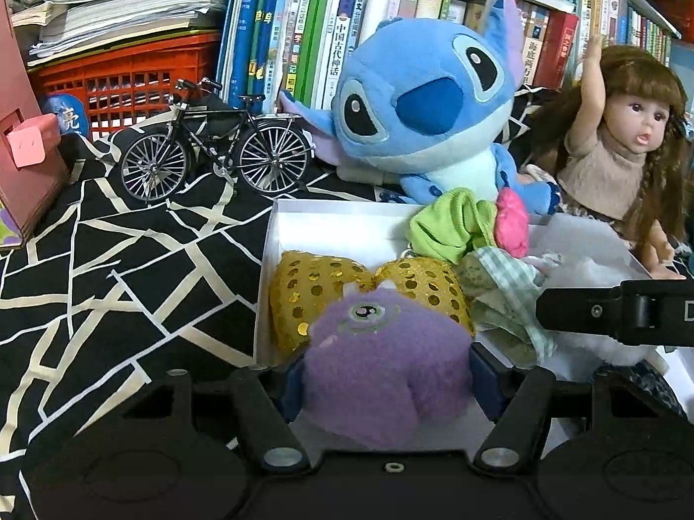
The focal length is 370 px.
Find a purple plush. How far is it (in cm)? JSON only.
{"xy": [386, 363], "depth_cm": 12.0}
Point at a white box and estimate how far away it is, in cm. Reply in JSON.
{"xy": [367, 233], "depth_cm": 26.1}
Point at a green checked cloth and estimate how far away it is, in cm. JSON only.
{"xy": [499, 285], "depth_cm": 19.3}
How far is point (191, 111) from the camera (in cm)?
27.0
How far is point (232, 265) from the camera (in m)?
0.235
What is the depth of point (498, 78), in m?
0.249
